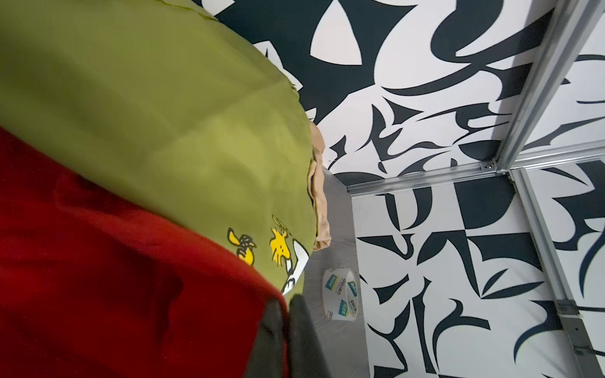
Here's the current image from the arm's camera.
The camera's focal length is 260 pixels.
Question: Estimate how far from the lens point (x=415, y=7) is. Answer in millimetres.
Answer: 309 millimetres

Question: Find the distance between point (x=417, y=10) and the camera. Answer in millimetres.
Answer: 313 millimetres

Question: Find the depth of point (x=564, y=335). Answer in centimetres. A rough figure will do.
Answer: 66 centimetres

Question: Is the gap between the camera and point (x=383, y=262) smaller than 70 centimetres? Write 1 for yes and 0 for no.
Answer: 0

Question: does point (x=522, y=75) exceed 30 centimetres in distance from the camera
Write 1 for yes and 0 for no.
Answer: 1

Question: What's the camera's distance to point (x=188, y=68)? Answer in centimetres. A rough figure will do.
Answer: 19 centimetres

